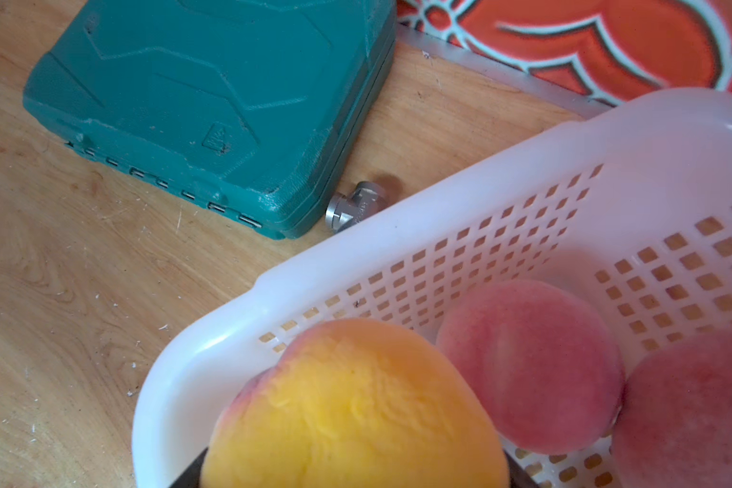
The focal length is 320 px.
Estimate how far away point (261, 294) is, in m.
0.124
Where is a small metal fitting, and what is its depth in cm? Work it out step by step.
Position in the image: (352, 205)
Opposite edges: (325, 218), (384, 189)
Size in pixels = √((384 − 325)² + (218 − 189)²) = 66 px
Actual size ≈ 4.8 cm
Depth = focal length × actual size ÷ size in pixels = 320 × 4.8 ÷ 66 = 23.3 cm
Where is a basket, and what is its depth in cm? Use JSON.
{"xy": [399, 258], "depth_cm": 13.2}
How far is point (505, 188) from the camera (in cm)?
12.7
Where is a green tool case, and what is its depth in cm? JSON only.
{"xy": [221, 99], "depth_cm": 21.7}
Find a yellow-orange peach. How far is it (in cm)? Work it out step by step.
Position in the image: (350, 446)
Opposite edges: (209, 445), (499, 445)
Size in pixels = 499 − 209 = 290 px
Actual size ≈ 6.5 cm
Depth = focal length × actual size ÷ size in pixels = 320 × 6.5 ÷ 290 = 7.2 cm
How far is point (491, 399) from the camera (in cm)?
13.4
